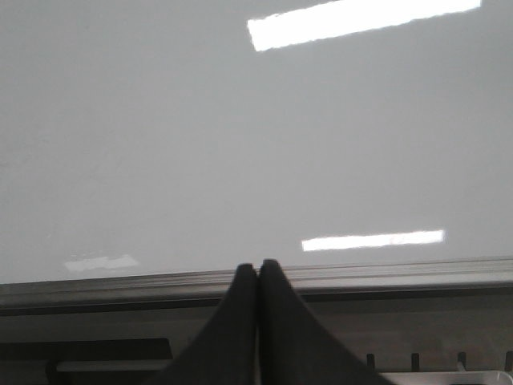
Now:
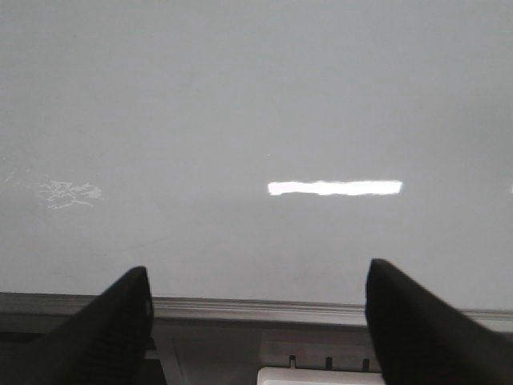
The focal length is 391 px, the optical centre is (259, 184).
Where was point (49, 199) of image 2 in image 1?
[59, 182]
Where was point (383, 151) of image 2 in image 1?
[400, 92]
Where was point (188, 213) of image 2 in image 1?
[198, 181]
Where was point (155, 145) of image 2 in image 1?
[163, 116]
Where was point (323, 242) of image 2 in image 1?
[345, 195]
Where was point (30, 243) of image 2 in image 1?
[38, 229]
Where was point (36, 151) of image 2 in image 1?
[48, 137]
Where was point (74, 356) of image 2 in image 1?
on the gripper
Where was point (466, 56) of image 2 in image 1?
out of view
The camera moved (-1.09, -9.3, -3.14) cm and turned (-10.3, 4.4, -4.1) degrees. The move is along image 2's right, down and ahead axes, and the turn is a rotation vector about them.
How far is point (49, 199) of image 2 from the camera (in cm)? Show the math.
Match in image 1: (59, 182)
Lens distortion: small
Corrected for the turn = (59, 182) rotated by (10.3, -4.4, 4.1) degrees = (18, 93)
Shift in y = 93 - 199 = -106 px
Pixels from centre = 93 - 184 = -91 px
Depth = (focal length · move down - pixels from centre · move ahead) / shift = (391 · (-9.3) - (-91) · (-3.14)) / (-106) = (-3636.3 - 285.74) / (-106) = -3922.04 / (-106) = 37.0 cm
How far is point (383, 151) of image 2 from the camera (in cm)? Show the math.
Match in image 1: (400, 92)
Lens distortion: small
Corrected for the turn = (400, 92) rotated by (10.3, -4.4, 4.1) degrees = (383, 27)
Shift in y = 27 - 151 = -124 px
Pixels from centre = 27 - 184 = -157 px
Depth = (focal length · move down - pixels from centre · move ahead) / shift = (391 · (-9.3) - (-157) · (-3.14)) / (-124) = (-3636.3 - 492.98) / (-124) = -4129.28 / (-124) = 33.3 cm
